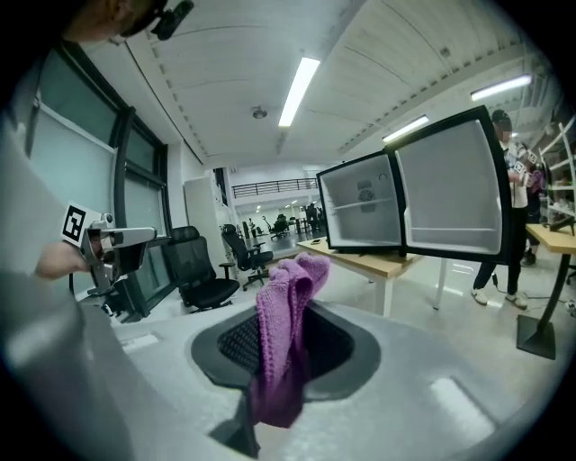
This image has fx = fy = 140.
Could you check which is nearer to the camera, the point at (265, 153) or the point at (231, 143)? point at (231, 143)
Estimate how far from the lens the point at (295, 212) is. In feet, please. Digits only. 15.0
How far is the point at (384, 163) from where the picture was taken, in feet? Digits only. 1.7
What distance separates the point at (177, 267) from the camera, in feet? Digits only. 3.8
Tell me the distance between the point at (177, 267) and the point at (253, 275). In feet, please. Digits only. 4.3
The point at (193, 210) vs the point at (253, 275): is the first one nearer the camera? yes
